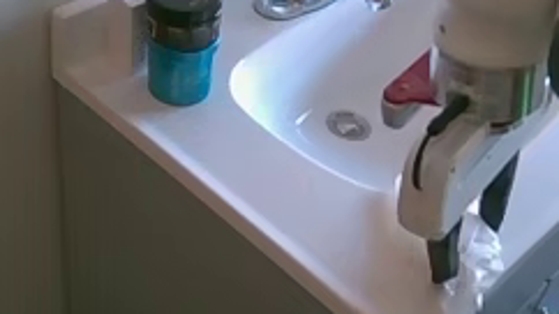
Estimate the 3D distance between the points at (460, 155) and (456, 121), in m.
0.025
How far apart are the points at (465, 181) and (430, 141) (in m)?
0.059
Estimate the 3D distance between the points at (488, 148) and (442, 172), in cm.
7.5
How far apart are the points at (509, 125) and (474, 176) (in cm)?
4.5
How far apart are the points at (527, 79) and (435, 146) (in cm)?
7.9
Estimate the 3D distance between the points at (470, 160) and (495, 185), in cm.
13.2
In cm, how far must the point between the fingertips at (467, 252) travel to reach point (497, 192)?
5.8
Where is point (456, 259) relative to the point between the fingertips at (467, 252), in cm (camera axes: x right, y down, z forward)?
-2.0, -0.1, -5.5
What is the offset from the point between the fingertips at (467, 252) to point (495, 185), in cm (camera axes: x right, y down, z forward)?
2.3, -5.8, -0.5
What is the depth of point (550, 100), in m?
0.770
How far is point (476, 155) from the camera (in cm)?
67.9
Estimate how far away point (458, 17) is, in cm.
62.4
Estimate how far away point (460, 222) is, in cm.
71.8
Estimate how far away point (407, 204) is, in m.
0.663
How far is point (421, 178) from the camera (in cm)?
64.0
